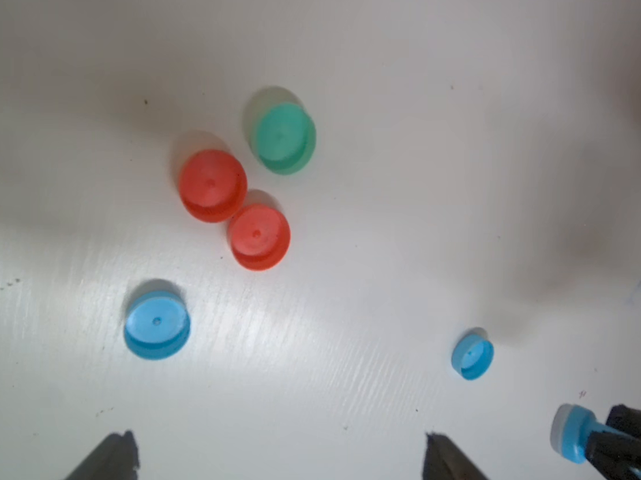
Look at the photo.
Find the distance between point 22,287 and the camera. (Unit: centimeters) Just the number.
12.9
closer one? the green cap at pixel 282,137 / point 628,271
green cap at pixel 282,137
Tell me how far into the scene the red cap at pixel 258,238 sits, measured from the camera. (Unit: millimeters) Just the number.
163
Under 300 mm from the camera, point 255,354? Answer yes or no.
Yes.
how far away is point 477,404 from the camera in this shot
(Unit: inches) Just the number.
10.8
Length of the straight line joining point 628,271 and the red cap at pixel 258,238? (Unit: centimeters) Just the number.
28.8
